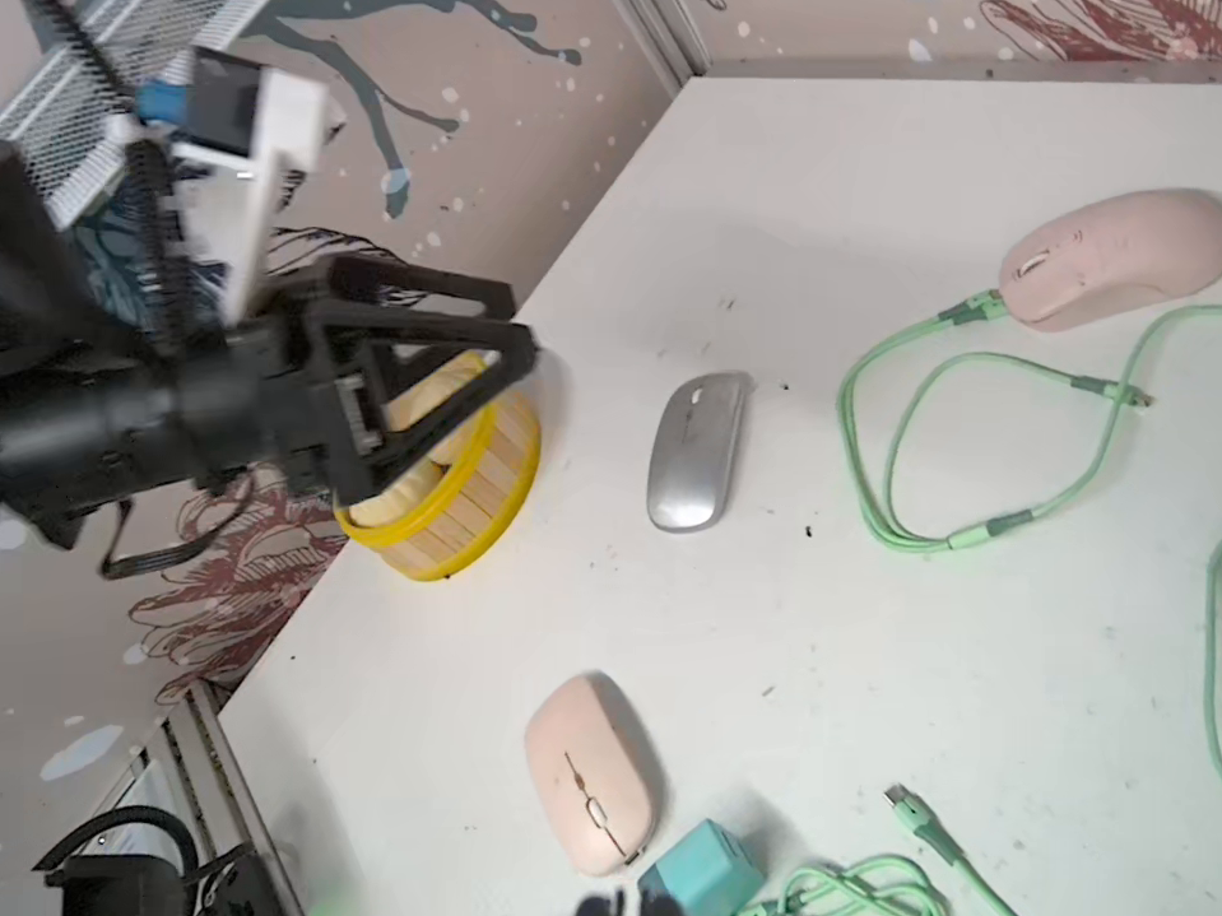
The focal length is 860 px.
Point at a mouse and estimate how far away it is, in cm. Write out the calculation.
Location: (1132, 251)
Edges: (1102, 201), (1133, 309)
Apparent size = √((1133 - 1102)² + (309 - 201)²) = 112 px
Physical size ≈ 5.5 cm
Depth = focal length × physical size / apparent size = 860 × 5.5 / 112 = 42.2 cm
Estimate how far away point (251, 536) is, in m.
0.77
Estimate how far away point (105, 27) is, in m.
0.57
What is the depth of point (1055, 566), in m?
0.41
